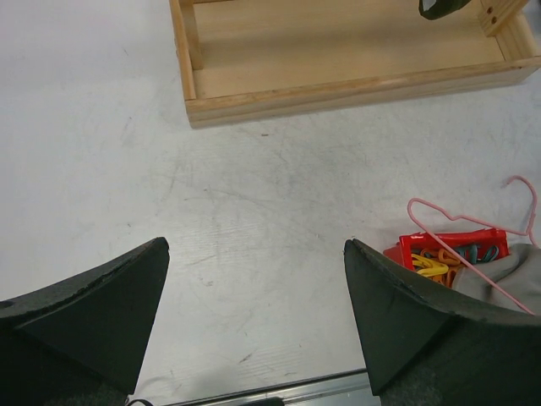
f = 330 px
Am I, at my fingertips, closer than 20 inches to the cloth seen at (516, 272)?
[A] Yes
[B] No
[A] Yes
